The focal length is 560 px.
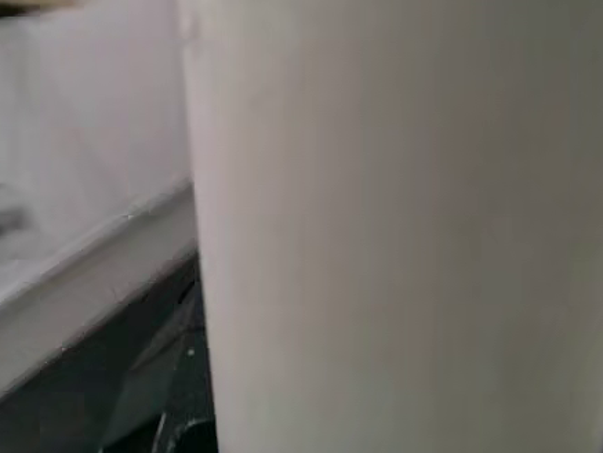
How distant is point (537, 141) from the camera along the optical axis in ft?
0.14

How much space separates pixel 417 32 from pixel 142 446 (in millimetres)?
51

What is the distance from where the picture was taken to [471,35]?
3.9 centimetres

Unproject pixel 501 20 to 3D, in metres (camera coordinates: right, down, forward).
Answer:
(0.014, -0.015, 0.039)

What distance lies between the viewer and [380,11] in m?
0.04

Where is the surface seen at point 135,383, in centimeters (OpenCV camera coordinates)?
(-2.0, 1.9, 7.0)

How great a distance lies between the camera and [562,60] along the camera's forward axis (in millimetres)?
40

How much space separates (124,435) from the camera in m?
0.06

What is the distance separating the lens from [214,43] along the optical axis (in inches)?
1.74

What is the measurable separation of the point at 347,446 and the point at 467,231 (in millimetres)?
24

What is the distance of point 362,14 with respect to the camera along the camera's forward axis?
39 millimetres

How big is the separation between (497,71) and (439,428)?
0.03 m

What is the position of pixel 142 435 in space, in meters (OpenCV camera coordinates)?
(-0.017, 0.023, 0.063)

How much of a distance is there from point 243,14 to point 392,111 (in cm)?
1.4

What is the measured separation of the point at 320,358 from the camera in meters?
0.05

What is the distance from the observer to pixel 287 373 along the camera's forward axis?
53 mm

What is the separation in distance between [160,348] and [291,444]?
0.03 metres
